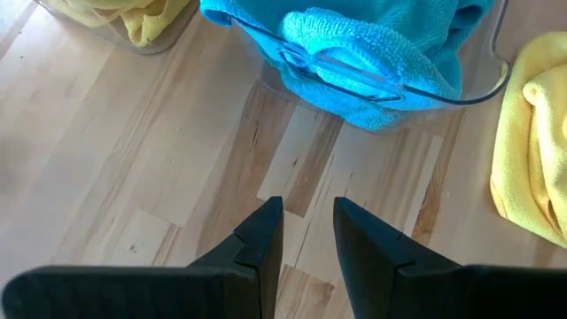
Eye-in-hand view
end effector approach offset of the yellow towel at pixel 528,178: 0.122 meters.
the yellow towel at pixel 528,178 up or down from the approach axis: Down.
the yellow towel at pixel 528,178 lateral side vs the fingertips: Right.
